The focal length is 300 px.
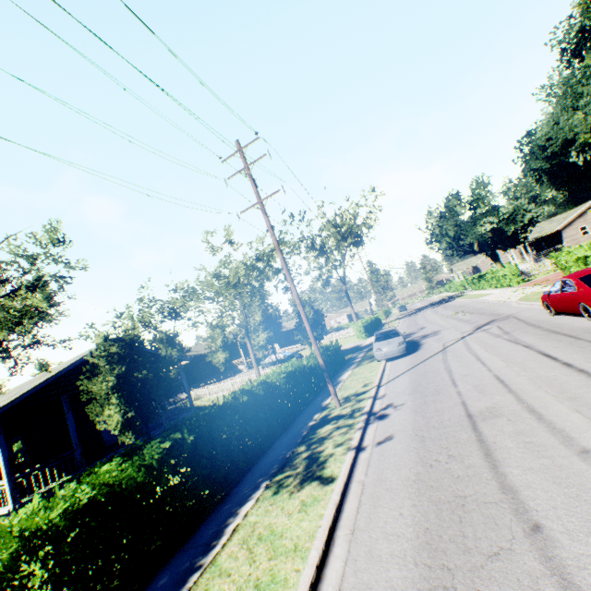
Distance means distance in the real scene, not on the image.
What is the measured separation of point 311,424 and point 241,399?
270 cm

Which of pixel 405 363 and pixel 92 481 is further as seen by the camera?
pixel 405 363

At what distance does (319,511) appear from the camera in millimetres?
5277

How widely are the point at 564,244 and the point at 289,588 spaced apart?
6277 cm

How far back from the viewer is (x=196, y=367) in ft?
129

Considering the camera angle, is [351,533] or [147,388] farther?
[147,388]

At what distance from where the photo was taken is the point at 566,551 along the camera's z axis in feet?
10.2

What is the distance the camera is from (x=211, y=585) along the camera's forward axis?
14.6 feet

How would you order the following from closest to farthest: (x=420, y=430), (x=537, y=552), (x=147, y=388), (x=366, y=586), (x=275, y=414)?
(x=537, y=552)
(x=366, y=586)
(x=420, y=430)
(x=275, y=414)
(x=147, y=388)

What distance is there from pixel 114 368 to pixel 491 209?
4233 centimetres

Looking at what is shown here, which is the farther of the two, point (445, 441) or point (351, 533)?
point (445, 441)

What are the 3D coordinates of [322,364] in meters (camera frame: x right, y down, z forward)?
(1.06, 2.68, 11.50)

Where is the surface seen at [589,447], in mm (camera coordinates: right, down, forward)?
(4421, 2283, 4441)

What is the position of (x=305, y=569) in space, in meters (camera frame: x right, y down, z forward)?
(0.13, 3.78, 4.08)

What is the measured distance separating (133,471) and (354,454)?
4.72 m

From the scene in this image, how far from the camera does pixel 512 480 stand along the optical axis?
4383 mm

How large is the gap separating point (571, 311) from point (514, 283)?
23.3 m

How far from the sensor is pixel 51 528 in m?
4.44

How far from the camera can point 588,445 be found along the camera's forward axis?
449 cm

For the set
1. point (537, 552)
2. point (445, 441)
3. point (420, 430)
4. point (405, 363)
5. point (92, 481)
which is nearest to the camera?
point (537, 552)

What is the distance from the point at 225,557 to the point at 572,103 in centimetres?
7871

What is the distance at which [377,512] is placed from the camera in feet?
15.9

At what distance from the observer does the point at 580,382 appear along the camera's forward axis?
6445 millimetres
